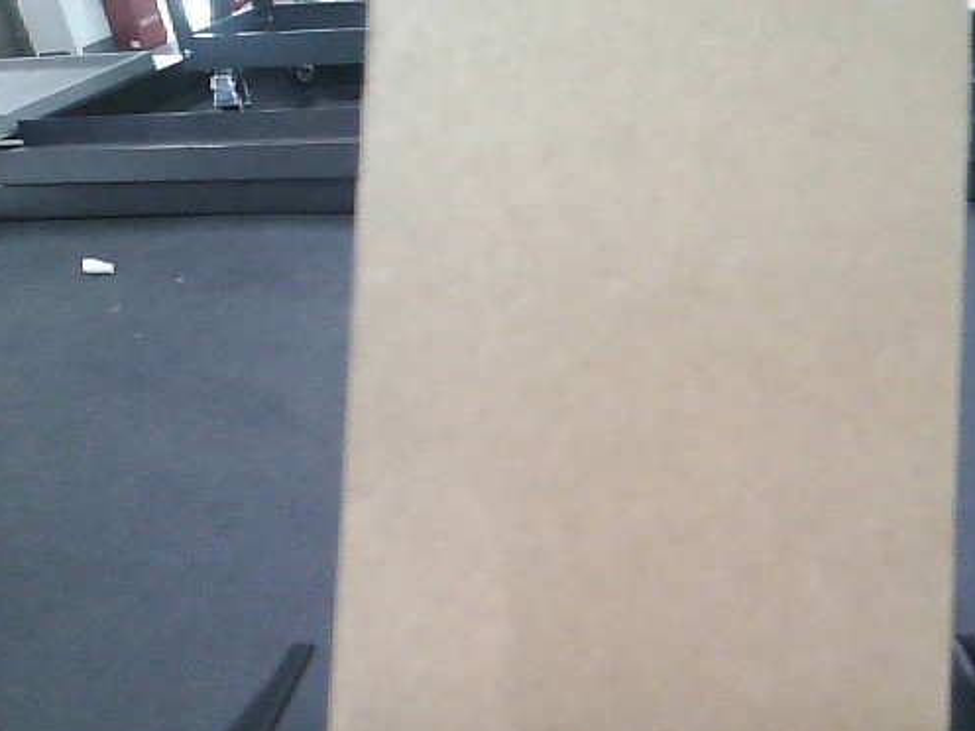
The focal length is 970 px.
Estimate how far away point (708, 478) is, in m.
0.085
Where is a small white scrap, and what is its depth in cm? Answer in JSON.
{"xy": [97, 266], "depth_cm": 98.1}
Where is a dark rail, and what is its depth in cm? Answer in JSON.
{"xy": [170, 169], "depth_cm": 105.7}
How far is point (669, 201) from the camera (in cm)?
8.7
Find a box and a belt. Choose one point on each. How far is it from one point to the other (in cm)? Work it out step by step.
Box: at (653, 393), depth ~ 8.6 cm
Belt: at (170, 433), depth ~ 72.2 cm
Offset in the image plane ~ 33.4 cm
Depth offset = 72.2 - 8.6 = 63.6 cm
Total distance = sqrt(offset in the image plane**2 + depth offset**2) = sqrt(33.4**2 + 63.6**2) = 71.8 cm
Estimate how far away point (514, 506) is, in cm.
8.6
